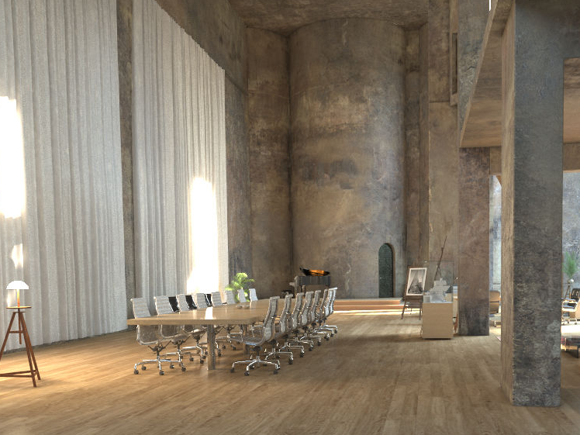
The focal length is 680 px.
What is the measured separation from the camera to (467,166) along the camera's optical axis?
14.1 metres

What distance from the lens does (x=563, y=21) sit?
6.56 m

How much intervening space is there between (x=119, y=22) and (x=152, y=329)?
10.4 metres

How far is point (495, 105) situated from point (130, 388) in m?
6.86

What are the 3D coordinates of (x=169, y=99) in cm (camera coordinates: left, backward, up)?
(338, -2012, 325)

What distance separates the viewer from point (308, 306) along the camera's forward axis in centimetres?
1189

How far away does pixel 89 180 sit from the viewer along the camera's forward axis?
49.7ft

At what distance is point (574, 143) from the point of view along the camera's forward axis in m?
13.8

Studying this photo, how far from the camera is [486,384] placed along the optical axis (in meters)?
7.58

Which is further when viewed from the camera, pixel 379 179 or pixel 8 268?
pixel 379 179

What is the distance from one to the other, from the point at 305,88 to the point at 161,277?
43.9 feet

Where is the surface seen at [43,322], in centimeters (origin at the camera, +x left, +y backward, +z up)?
(469, -1298, -199)

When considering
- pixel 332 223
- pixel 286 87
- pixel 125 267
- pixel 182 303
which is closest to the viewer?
pixel 182 303

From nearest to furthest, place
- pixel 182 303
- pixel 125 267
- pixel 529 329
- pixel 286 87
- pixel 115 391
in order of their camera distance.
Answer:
pixel 529 329 < pixel 115 391 < pixel 182 303 < pixel 125 267 < pixel 286 87

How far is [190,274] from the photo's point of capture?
2097 centimetres

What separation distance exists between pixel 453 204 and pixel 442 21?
549 cm

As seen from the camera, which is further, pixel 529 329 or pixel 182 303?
pixel 182 303

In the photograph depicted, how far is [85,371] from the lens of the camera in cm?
944

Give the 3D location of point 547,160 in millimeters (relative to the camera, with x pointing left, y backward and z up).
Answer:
(-2416, -6473, 535)

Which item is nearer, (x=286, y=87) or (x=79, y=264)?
(x=79, y=264)

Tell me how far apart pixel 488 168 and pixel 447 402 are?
8.39 metres

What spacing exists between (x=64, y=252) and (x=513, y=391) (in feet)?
33.3

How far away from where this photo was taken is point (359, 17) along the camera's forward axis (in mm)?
28714
